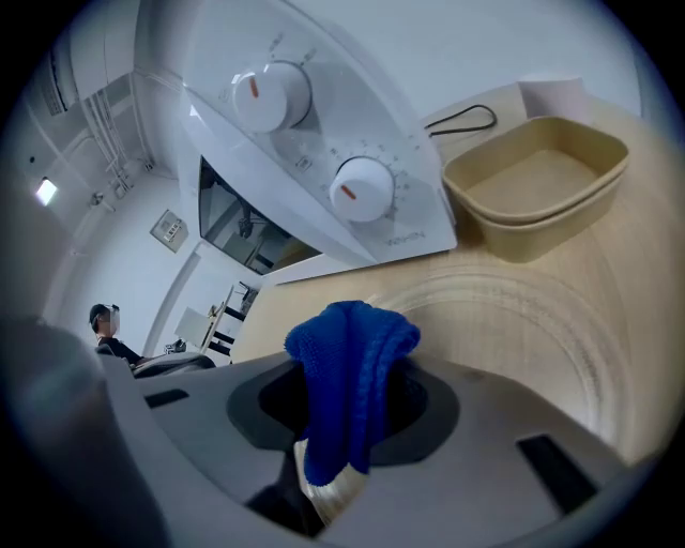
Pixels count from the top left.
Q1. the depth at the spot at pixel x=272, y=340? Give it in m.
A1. 0.27

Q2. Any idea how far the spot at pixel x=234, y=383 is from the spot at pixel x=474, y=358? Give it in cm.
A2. 13

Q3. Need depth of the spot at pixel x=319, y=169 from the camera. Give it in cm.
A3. 10

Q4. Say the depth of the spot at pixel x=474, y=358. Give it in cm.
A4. 8

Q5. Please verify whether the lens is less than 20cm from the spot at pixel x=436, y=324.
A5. Yes

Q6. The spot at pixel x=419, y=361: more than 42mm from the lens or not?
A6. Yes

